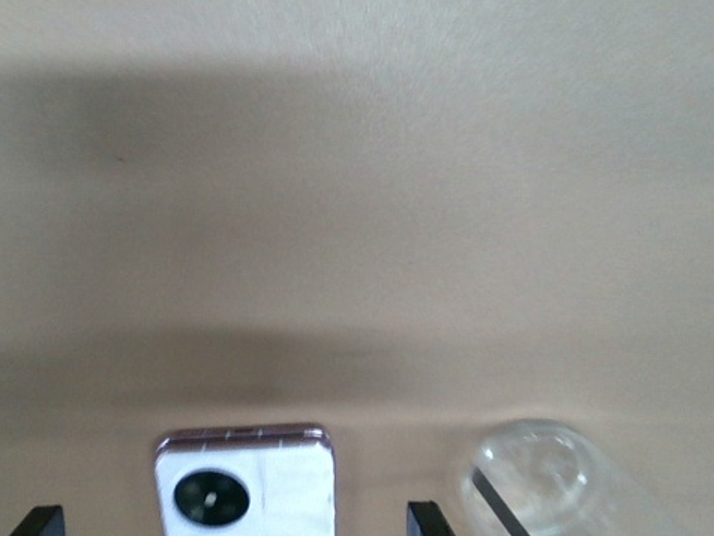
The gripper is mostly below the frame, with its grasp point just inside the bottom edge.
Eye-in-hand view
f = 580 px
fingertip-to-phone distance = 3.2 in.
